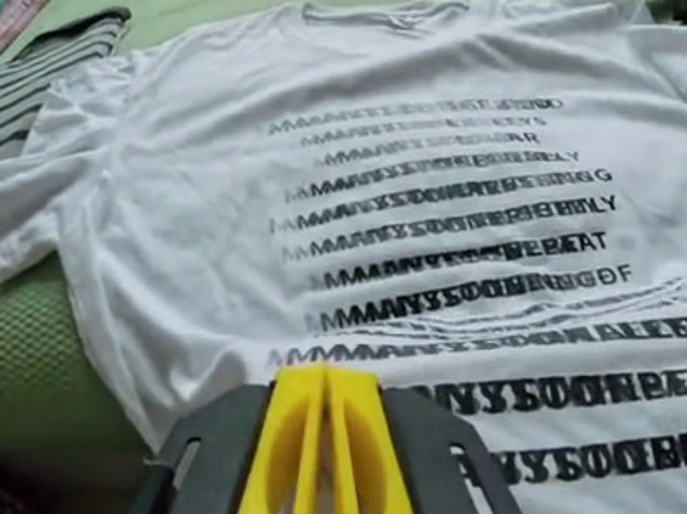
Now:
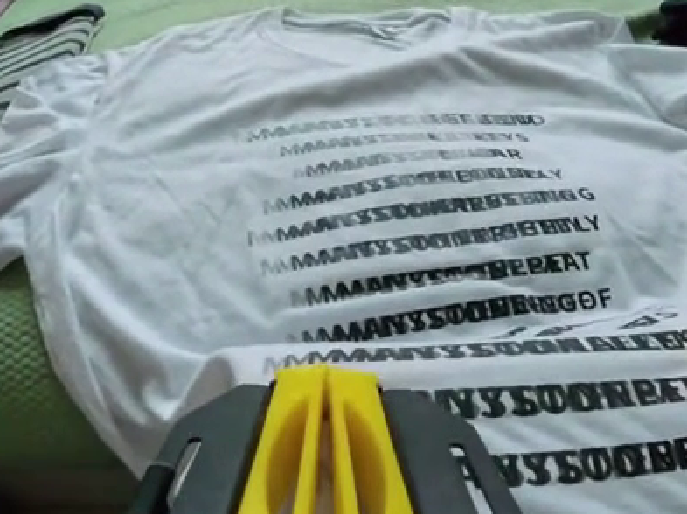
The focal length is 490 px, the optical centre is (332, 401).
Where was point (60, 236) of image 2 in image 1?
[91, 230]
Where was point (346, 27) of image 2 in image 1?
[366, 19]
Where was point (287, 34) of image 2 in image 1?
[308, 28]
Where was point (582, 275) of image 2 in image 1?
[600, 254]
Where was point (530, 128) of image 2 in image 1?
[548, 111]
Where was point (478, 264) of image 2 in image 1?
[493, 246]
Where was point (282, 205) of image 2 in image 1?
[302, 194]
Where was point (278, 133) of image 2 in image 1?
[299, 125]
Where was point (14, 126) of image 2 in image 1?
[46, 127]
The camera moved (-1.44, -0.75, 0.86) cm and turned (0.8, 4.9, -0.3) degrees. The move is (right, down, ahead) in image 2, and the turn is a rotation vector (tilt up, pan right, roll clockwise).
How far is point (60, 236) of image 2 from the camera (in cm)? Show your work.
In image 1: (91, 230)
Lens distortion: too large to triangulate
Depth ≈ 30.6 cm
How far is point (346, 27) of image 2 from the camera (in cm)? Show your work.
In image 1: (366, 19)
Lens distortion: too large to triangulate
Depth ≈ 42.9 cm
